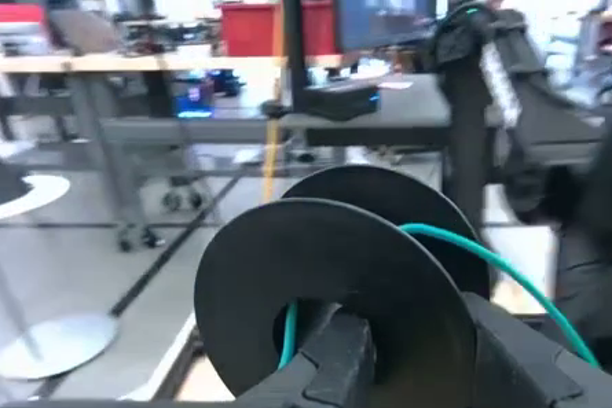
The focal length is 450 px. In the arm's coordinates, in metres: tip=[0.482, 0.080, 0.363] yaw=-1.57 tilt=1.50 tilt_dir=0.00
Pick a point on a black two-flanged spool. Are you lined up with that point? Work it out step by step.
Black two-flanged spool: pixel (340, 298)
Spot straight below the gripper: (413, 318)
Offset right in the picture ~ -0.015 m
Offset up in the picture ~ -0.016 m (measured parallel to the ground, though from here the point appears above the landing spot)
Picture right, in the arm's axes = (cos(yaw), sin(yaw)) = (cos(-1.57), sin(-1.57)) = (0.001, -1.000)
Picture up, in the arm's axes = (-sin(yaw), cos(yaw)) = (1.000, 0.001)
Move = offset right * picture right + offset up * picture up = -0.015 * (0.001, -1.000) + (-0.016) * (1.000, 0.001) = (-0.016, 0.015) m
Goal = tip + move = (0.482, 0.080) + (-0.016, 0.015) = (0.466, 0.095) m
Distance to move = sqrt((-0.016)**2 + 0.015**2) = 0.022 m
Lined up (within 0.02 m)? 0.022 >= 0.02, so no
